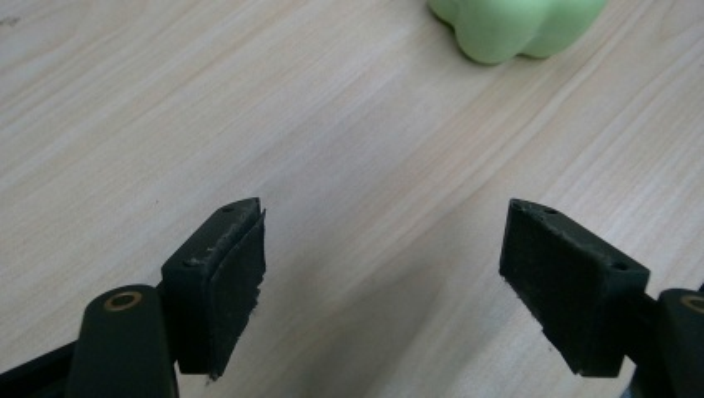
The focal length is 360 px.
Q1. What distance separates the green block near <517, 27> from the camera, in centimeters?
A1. 12.4 centimeters

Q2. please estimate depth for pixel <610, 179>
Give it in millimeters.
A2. 137 millimeters

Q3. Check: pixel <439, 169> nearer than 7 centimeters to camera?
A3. no

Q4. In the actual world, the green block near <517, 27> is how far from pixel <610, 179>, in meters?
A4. 0.068 meters

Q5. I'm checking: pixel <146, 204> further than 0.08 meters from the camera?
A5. yes

